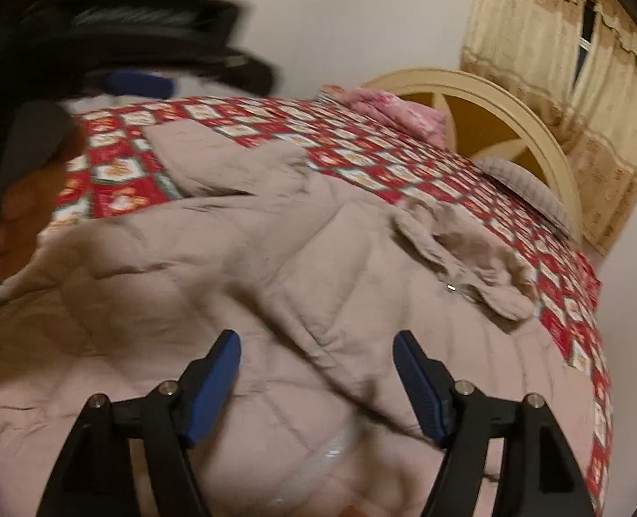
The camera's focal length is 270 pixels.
### Estimate, in the real 3D scene, the distance from the spot at column 169, row 276 to the spot at column 220, row 323. [cm] No need to be exact.
Approximately 6 cm.

### Which is further off, the spot at column 266, row 459 or the spot at column 378, row 218?
Farther: the spot at column 378, row 218

### Going by depth from the camera, is the spot at column 220, row 323 the nearer one relative to the spot at column 269, row 39? Answer yes or no.
Yes.

### Estimate the camera's range to the spot at column 446, row 376. [cm] No need to be exact.
Maybe 7 cm.

### Estimate the distance between the camera and the spot at column 477, row 383. [cm] No need to be exact.
19 cm or so.

### distance from camera to the spot at column 169, row 276? [cm] No need to be exact.
17 cm from the camera.

